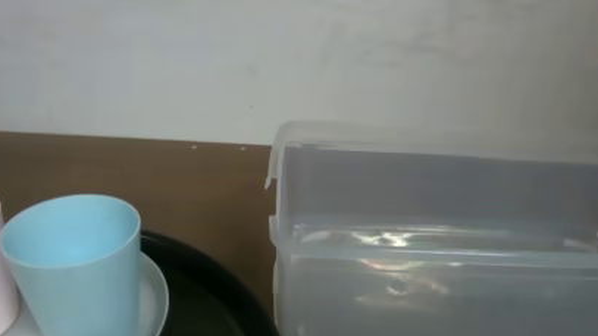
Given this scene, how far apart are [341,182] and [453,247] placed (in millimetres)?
117

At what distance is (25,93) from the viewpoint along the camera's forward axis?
61.8 centimetres

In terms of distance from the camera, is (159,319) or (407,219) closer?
(159,319)

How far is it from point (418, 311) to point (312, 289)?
0.064m

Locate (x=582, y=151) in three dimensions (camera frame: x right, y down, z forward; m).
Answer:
(0.246, -0.014, 0.420)

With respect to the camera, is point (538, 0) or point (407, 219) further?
point (538, 0)

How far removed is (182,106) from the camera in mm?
616

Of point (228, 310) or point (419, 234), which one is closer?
point (228, 310)

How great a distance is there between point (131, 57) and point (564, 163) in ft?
1.603

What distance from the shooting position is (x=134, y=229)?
28.4 centimetres

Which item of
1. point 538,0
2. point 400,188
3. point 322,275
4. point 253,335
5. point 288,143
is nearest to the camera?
point 322,275

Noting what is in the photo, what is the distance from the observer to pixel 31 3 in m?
0.569

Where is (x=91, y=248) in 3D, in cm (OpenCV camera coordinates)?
(-13.7, 5.3, 30.7)

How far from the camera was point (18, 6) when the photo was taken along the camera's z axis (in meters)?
0.571

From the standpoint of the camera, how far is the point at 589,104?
1.949ft

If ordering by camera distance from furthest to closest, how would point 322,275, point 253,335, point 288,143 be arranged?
point 288,143 > point 253,335 > point 322,275

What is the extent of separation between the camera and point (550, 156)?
421mm

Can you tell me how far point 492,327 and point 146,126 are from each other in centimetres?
49.7

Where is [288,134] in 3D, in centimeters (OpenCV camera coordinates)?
(-0.9, -2.7, 40.0)

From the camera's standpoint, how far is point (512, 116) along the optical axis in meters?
0.605

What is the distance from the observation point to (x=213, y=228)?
1.489 feet

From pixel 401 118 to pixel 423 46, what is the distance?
90mm

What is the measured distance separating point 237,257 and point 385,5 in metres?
0.334
